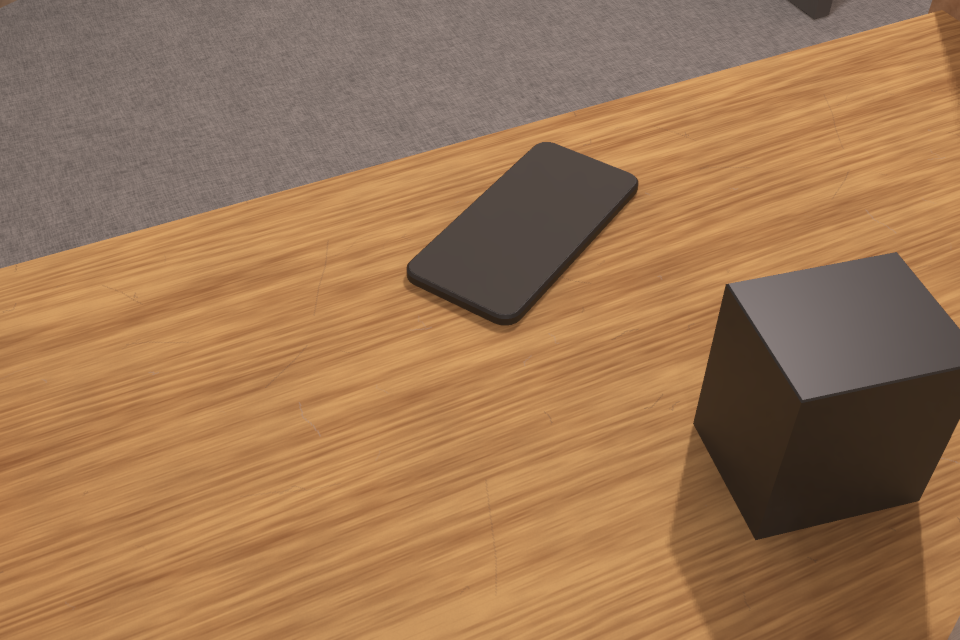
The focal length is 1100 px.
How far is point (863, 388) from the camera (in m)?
0.44
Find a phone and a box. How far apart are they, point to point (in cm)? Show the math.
Phone: pixel (522, 233), depth ≈ 64.5 cm
Box: pixel (829, 392), depth ≈ 44.1 cm
Offset in the image plane ≈ 14.0 cm
Depth offset = 64.5 − 44.1 = 20.4 cm
Distance = √(offset in the image plane² + depth offset²) = √(14.0² + 20.4²) = 24.7 cm
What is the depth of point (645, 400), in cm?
56.5
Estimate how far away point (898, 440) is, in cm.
47.8
